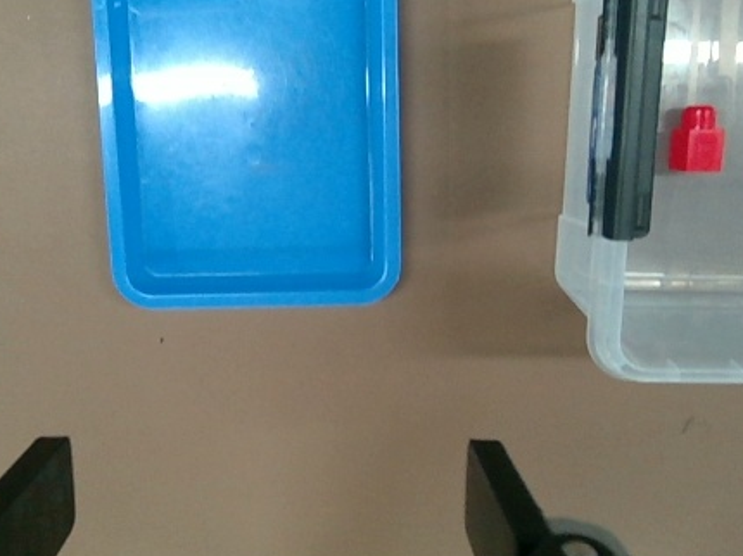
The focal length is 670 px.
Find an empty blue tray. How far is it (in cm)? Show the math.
Pixel: (256, 296)
Edge pixels: (100, 119), (399, 112)
Size in the image = sqrt((399 - 100)^2 + (119 - 112)^2) = 299 px
Actual size ≈ 26.6 cm
Depth = focal length * actual size / size in the image = 670 * 26.6 / 299 = 59.6 cm
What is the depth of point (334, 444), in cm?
66.7
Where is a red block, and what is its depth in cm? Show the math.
Pixel: (695, 139)
Edge pixels: (696, 106), (696, 171)
Size in the image = 171 - 106 = 65 px
Actual size ≈ 5.7 cm
Depth = focal length * actual size / size in the image = 670 * 5.7 / 65 = 58.8 cm
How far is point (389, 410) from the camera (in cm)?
66.0
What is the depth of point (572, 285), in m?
0.58
